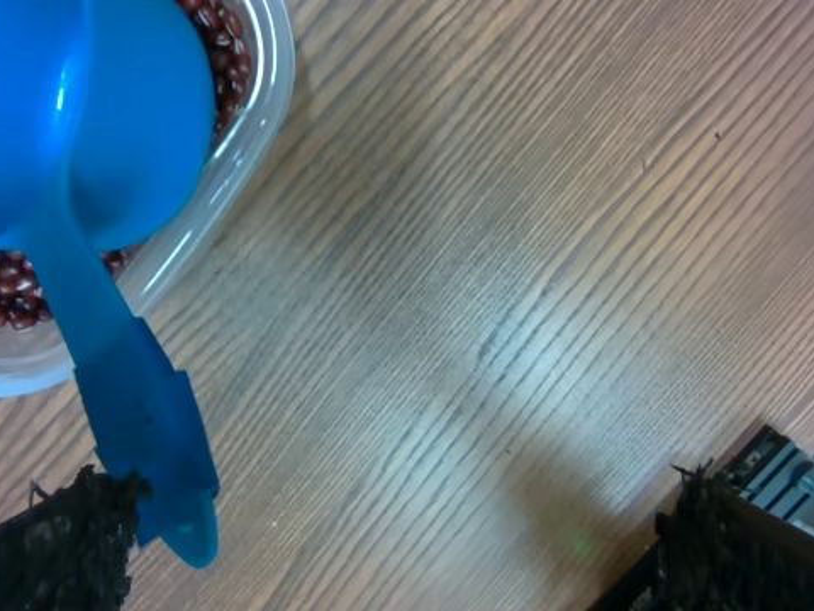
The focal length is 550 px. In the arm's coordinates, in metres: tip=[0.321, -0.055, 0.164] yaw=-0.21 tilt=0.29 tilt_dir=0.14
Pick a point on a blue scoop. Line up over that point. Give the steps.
Blue scoop: at (53, 90)
Going straight down, the gripper lands at: (310, 261)
Gap right in the image ≈ -0.064 m
Gap up in the image ≈ 0.068 m
Image right, in the arm's axes = (cos(yaw), sin(yaw)) = (cos(-0.21), sin(-0.21)) = (0.978, -0.208)
Image up, in the arm's axes = (-sin(yaw), cos(yaw)) = (0.208, 0.978)
Move = gap right × image right + gap up × image up = -0.064 × (0.978, -0.208) + 0.068 × (0.208, 0.978) = (-0.048, 0.080) m
New position = tip + move = (0.321, -0.055) + (-0.048, 0.080) = (0.273, 0.025) m
Length of the move = √((-0.048)² + 0.080²) = 0.093 m
Already lined up (within 0.02 m)? 0.093 ≥ 0.02, so no
